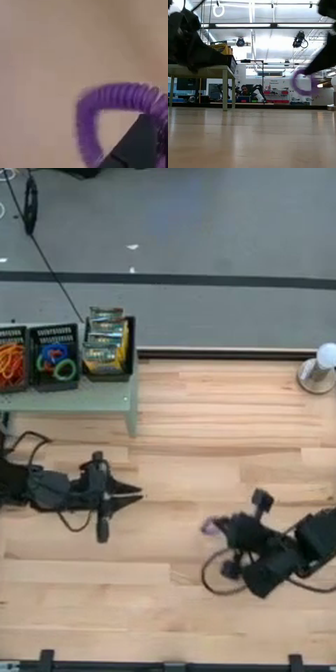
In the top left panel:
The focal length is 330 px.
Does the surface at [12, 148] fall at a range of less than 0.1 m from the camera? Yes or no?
No

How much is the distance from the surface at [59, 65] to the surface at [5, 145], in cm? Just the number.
6.0

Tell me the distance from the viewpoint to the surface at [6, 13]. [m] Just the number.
0.238

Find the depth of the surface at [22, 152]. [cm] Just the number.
18.7

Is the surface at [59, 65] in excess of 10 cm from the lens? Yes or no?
Yes

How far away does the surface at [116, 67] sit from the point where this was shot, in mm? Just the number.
219

